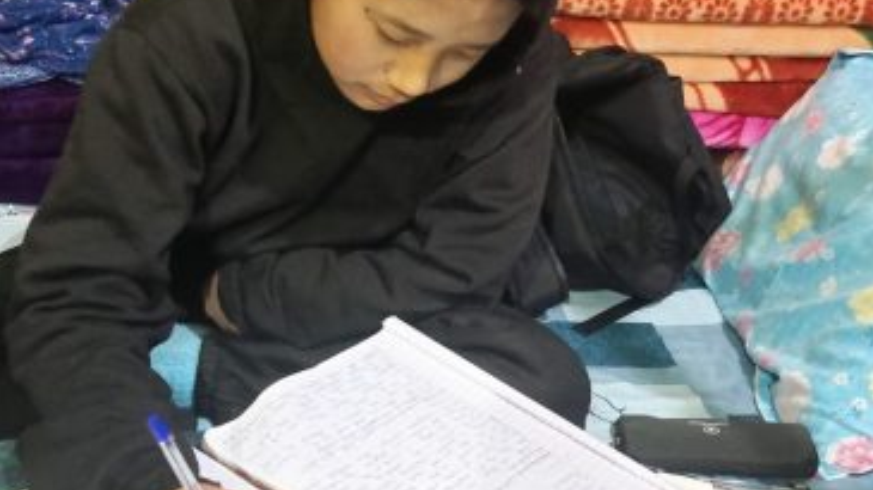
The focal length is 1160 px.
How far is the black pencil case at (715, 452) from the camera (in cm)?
107.3
